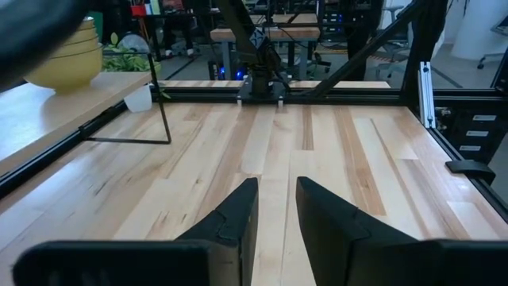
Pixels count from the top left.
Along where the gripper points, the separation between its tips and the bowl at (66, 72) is 275 mm.
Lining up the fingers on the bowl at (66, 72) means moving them 279 mm left and 30 mm up.
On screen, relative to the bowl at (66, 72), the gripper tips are lower.
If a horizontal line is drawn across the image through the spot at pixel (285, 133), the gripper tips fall below it.
